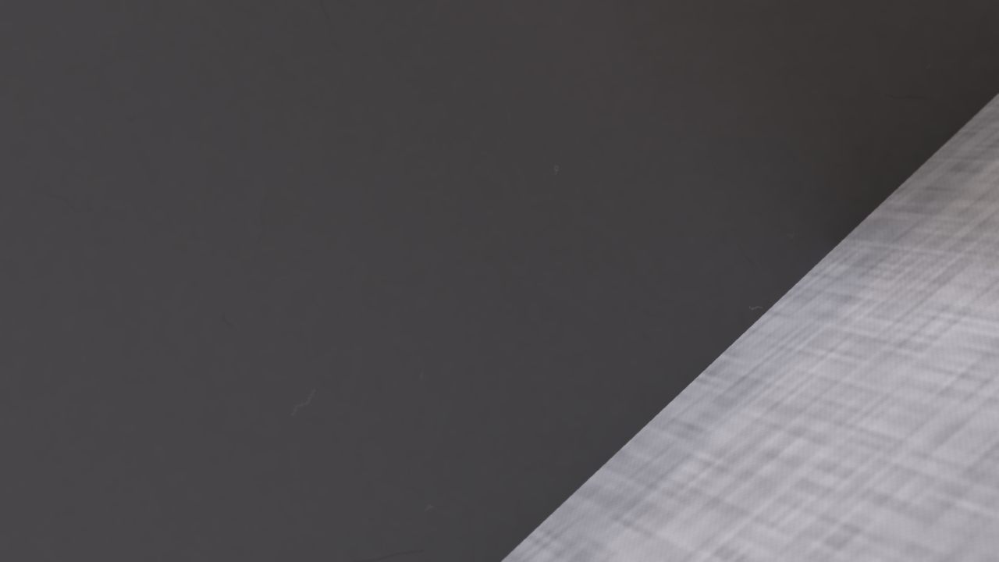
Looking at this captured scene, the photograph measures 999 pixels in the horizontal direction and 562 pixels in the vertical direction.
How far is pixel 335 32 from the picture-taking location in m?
0.19

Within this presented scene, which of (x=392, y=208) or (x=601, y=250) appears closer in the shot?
(x=392, y=208)

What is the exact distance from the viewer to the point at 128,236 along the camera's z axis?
172 mm

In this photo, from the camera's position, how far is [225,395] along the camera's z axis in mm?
180

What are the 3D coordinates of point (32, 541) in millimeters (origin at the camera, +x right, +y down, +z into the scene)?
(-58, 32, 166)

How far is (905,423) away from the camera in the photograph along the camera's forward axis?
0.19 meters

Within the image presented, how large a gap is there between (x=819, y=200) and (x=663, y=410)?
52 millimetres

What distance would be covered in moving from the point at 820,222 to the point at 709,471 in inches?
2.57

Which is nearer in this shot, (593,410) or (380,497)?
(380,497)

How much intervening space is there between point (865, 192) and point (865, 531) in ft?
0.32

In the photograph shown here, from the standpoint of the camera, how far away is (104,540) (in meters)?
0.17

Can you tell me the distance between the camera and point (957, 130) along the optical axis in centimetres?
26.8

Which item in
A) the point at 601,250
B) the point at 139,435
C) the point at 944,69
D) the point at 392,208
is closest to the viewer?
the point at 139,435

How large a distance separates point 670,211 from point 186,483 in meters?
0.09

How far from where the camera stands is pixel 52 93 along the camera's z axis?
16.6cm

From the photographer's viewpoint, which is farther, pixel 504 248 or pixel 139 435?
pixel 504 248

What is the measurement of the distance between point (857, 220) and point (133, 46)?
14.1 cm

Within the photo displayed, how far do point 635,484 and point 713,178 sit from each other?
0.185 feet

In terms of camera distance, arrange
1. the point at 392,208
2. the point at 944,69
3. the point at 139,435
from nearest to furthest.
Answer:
1. the point at 139,435
2. the point at 392,208
3. the point at 944,69

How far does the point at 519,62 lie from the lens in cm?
20.6

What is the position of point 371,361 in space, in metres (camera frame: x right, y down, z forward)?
(-0.019, 0.012, 0.193)

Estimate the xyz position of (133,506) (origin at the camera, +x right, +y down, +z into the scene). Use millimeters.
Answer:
(-47, 29, 173)

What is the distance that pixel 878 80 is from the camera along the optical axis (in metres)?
0.25
